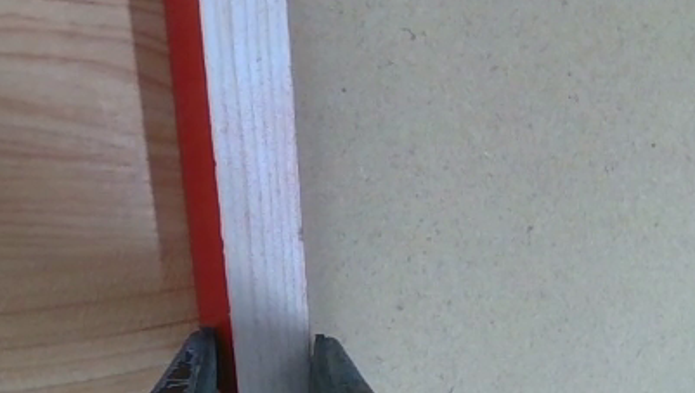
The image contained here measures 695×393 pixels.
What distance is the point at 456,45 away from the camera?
0.530ft

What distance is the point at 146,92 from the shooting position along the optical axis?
138 mm

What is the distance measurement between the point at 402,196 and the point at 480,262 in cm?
2.8

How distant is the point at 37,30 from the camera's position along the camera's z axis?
0.127 metres

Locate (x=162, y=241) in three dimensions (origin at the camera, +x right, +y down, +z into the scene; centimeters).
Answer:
(-3.6, 0.9, 14.4)

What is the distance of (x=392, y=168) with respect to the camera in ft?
0.523

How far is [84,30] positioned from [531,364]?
0.429 feet

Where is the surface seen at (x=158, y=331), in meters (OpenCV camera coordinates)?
(-0.038, 0.027, 0.147)

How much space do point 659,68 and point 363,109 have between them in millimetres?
81

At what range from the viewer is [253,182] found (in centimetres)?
12.7

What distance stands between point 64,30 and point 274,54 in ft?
0.124

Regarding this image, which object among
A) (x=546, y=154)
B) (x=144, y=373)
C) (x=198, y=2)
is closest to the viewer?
(x=198, y=2)

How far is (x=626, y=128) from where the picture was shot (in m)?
0.189

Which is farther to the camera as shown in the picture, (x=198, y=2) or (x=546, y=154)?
(x=546, y=154)

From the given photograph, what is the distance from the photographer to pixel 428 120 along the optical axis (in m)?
0.162

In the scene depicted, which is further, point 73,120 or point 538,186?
point 538,186

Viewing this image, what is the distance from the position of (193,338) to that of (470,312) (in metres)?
0.072

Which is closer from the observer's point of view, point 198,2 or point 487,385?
point 198,2

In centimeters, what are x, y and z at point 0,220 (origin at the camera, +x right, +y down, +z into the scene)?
(-6.2, 0.4, 12.8)

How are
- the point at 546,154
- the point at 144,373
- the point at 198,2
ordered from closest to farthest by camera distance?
the point at 198,2 → the point at 144,373 → the point at 546,154

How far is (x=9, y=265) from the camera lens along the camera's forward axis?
0.130 meters

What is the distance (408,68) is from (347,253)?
0.131ft

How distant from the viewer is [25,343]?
0.438 feet
